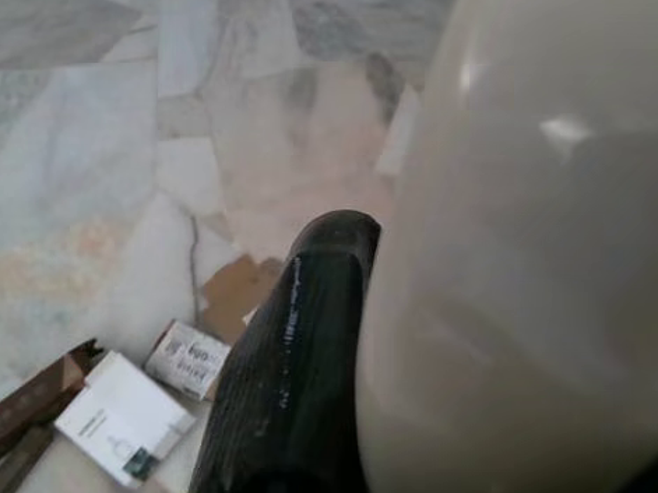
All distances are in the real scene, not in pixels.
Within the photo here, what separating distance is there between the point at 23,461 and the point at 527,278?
0.820 metres

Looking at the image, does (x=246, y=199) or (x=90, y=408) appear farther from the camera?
(x=246, y=199)

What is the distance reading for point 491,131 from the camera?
0.213ft

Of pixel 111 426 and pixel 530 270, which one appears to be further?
pixel 111 426

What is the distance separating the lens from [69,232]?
0.907 m

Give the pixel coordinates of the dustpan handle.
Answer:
(294, 362)

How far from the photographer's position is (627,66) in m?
0.060

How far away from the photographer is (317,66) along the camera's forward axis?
1.134m

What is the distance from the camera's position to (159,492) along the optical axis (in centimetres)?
73.1

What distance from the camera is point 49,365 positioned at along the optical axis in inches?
29.97

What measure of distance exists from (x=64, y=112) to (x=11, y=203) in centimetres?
20.8

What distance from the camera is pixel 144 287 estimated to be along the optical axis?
2.836 feet

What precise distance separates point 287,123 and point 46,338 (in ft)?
1.756

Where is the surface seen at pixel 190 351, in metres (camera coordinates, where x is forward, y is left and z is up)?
(0.786, 0.189, -0.143)

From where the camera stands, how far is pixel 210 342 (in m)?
0.796

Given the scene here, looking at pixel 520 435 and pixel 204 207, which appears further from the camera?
pixel 204 207

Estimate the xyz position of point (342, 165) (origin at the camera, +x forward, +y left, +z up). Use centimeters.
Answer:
(99.8, -2.5, 14.4)
